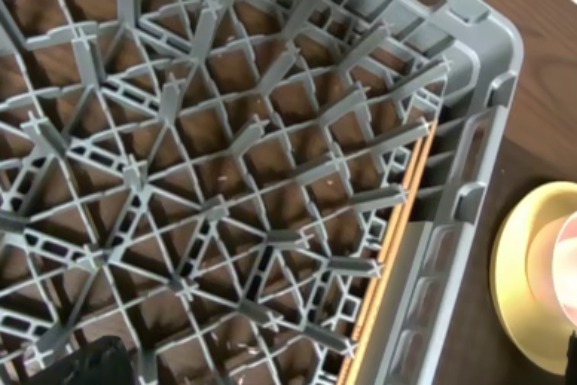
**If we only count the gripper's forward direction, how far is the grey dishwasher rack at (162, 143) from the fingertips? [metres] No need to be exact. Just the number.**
0.26

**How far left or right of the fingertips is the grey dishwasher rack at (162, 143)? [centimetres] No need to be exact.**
left: 13

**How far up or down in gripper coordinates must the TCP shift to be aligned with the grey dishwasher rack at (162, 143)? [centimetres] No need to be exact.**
down: 5

